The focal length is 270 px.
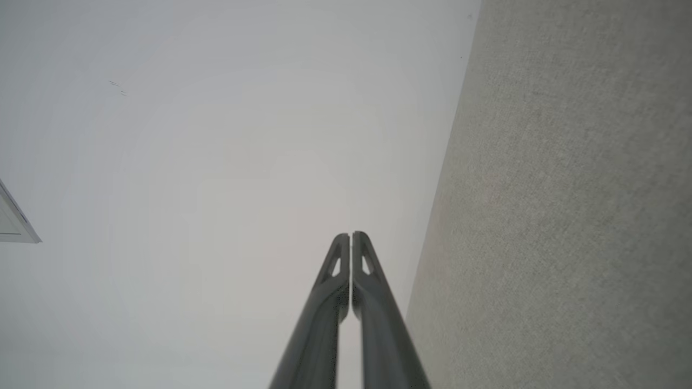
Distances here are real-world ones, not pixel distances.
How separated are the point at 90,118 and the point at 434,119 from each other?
0.716 meters

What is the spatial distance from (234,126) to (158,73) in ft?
0.542

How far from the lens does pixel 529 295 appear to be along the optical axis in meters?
0.199

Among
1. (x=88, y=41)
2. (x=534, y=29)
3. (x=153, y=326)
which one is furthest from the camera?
(x=153, y=326)

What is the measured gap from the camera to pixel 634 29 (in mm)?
128

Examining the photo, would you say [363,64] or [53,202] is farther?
[53,202]

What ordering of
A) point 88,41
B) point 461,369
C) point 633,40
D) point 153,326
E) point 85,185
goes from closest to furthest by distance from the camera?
point 633,40 → point 461,369 → point 88,41 → point 85,185 → point 153,326

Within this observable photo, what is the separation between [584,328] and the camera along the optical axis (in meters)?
0.154

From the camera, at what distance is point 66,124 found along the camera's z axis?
21.58 inches

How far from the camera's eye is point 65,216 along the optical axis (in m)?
0.656

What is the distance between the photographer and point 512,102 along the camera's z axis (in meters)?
0.230

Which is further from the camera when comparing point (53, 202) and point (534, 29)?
point (53, 202)

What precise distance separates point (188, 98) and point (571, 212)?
0.617m

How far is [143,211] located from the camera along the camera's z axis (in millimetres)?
638

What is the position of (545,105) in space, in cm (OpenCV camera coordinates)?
(14.5, -6.3, 19.1)

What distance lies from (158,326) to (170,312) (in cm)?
9.2

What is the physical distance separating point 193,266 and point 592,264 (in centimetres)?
80.0

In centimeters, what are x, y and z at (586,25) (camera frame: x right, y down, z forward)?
(14.9, -10.3, 15.8)

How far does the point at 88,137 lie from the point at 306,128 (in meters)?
0.469

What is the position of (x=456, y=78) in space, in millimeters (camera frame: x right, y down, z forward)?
(218, -224, 521)

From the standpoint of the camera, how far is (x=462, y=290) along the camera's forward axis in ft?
0.989

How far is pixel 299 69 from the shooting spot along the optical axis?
0.518 meters
